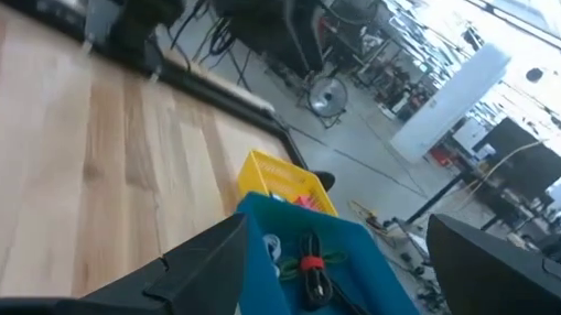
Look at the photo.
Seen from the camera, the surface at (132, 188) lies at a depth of 0.41 m.
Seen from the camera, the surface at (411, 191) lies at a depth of 4.73 m.
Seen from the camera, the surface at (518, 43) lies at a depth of 4.29 m.
